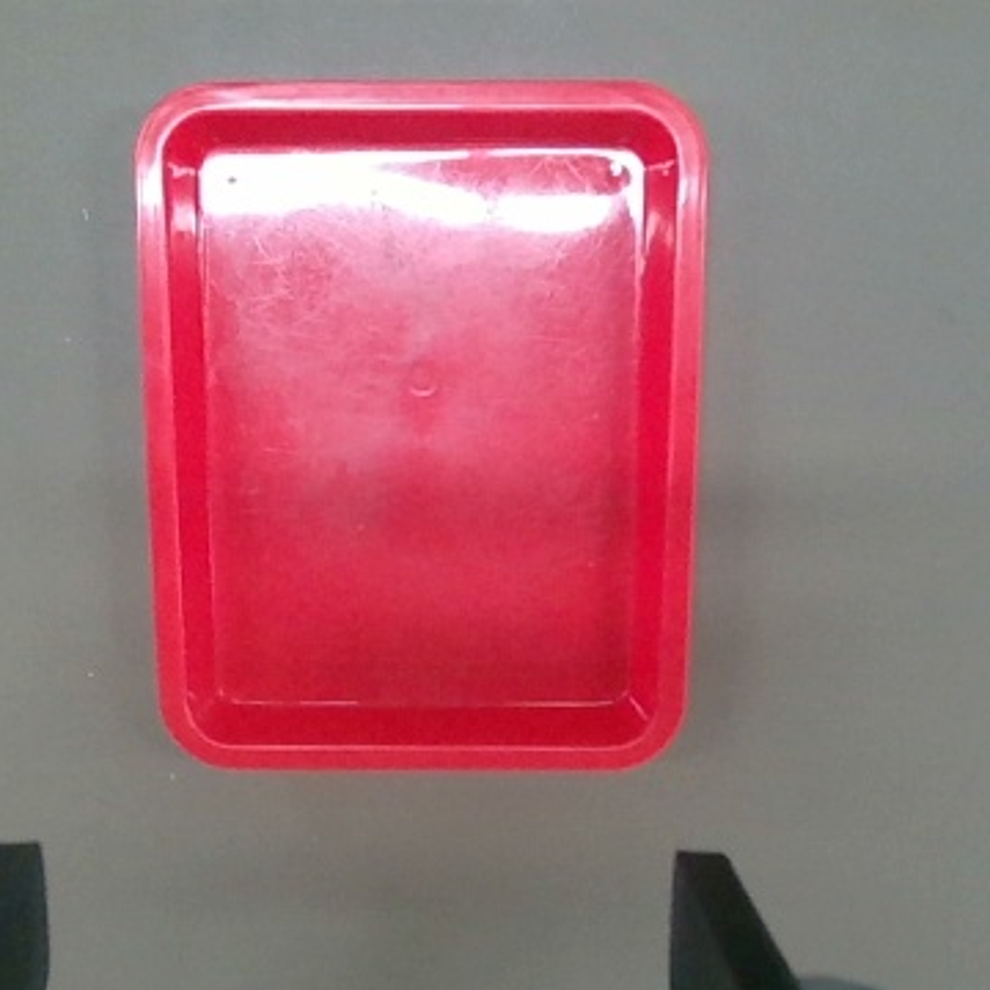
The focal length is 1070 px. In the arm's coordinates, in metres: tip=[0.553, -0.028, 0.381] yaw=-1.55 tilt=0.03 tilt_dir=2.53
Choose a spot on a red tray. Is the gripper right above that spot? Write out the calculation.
Red tray: at (424, 292)
Spot straight below the gripper: (425, 501)
Offset right in the image ≈ 0.000 m
Offset up in the image ≈ 0.104 m
Image right, in the arm's axes = (cos(yaw), sin(yaw)) = (cos(-1.55), sin(-1.55)) = (0.021, -1.000)
Image up, in the arm's axes = (-sin(yaw), cos(yaw)) = (1.000, 0.021)
Move = offset right × image right + offset up × image up = 0.000 × (0.021, -1.000) + 0.104 × (1.000, 0.021) = (0.104, 0.002) m
Target = tip + move = (0.553, -0.028) + (0.104, 0.002) = (0.657, -0.026) m
Distance to move = √(0.104² + 0.002²) = 0.104 m
Lined up (within 0.02 m)? 0.104 ≥ 0.02, so no
